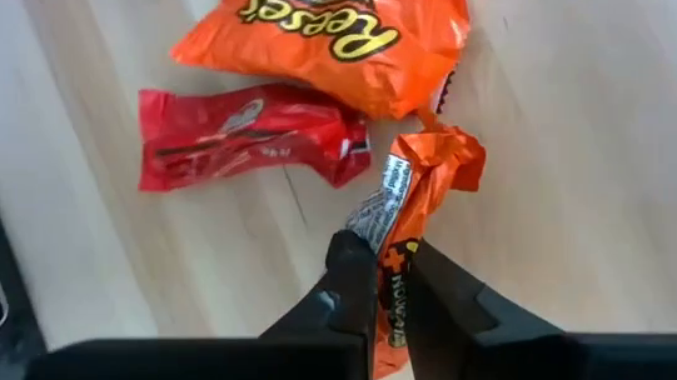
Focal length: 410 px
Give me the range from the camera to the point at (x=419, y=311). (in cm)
8.3 cm, roughly.
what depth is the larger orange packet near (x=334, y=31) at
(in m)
Its depth is about 0.111 m.
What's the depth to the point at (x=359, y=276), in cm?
That's 7.8 cm.
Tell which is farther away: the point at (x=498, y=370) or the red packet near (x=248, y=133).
The farther one is the red packet near (x=248, y=133).
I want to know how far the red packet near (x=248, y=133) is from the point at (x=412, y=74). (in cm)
Roughly 5.3 cm in a straight line.
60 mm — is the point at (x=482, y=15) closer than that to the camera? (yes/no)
no
